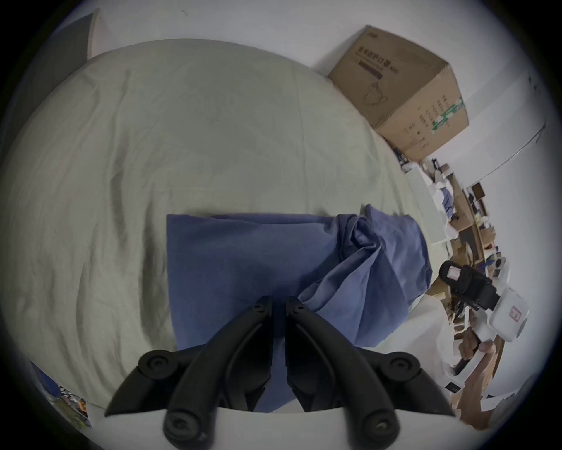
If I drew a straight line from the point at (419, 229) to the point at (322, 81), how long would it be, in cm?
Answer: Around 76.3 centimeters, point to point.
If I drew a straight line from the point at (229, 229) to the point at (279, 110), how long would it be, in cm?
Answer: Around 27.1 centimeters, point to point.
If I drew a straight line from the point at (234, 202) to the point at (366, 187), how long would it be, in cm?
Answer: Around 25.2 centimeters, point to point.
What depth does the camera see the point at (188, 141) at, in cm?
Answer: Its depth is about 16.4 centimeters.
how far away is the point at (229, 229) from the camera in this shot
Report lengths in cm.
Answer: Depth: 12.7 centimeters.
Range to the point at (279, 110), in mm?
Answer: The depth is 272 millimeters.
